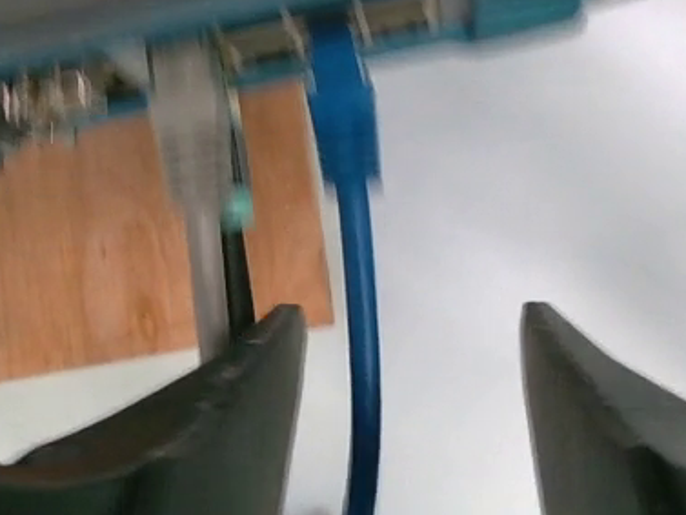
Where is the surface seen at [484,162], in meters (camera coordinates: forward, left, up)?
(0.429, -0.087, 0.058)

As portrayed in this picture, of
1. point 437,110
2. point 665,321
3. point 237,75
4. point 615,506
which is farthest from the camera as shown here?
point 437,110

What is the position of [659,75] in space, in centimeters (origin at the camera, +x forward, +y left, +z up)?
(42.1, -19.7, 11.4)

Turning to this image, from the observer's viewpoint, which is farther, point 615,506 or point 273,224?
point 273,224

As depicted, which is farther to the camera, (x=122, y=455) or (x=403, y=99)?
(x=403, y=99)

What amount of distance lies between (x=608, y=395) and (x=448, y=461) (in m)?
0.332

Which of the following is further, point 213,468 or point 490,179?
point 490,179

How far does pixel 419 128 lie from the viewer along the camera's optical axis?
438 mm

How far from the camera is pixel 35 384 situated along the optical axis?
447 mm

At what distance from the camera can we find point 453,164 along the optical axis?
1.416 ft

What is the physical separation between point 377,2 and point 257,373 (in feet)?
0.248

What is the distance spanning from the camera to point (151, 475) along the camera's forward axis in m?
0.069

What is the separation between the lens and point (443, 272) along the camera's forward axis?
424 mm

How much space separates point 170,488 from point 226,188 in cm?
7.6

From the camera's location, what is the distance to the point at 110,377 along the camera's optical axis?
0.441 metres

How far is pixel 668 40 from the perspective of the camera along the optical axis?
42.3cm

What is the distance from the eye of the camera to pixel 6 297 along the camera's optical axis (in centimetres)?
44.8

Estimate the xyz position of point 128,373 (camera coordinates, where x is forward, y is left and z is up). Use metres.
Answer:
(0.440, 0.126, -0.069)

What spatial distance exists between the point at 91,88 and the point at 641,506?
12.1 centimetres

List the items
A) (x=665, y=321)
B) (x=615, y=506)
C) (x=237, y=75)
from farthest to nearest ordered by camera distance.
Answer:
1. (x=665, y=321)
2. (x=237, y=75)
3. (x=615, y=506)

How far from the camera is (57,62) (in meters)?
0.136

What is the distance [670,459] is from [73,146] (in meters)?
0.443

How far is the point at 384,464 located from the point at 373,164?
303mm
